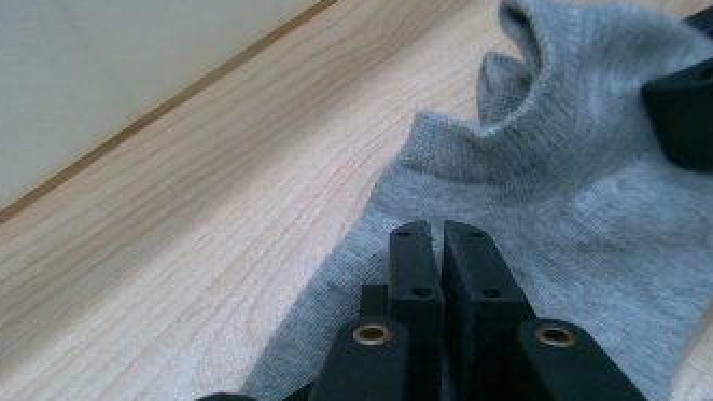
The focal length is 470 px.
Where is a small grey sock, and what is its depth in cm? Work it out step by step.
Pixel: (623, 229)
Endpoints: (395, 162), (681, 350)
Apparent size = √((681 - 395)² + (350 - 162)²) = 342 px
Physical size ≈ 7.5 cm
Depth = focal length × physical size / apparent size = 470 × 7.5 / 342 = 10.3 cm
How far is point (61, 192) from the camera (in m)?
0.137
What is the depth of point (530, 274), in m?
0.102
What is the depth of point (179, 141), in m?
0.145
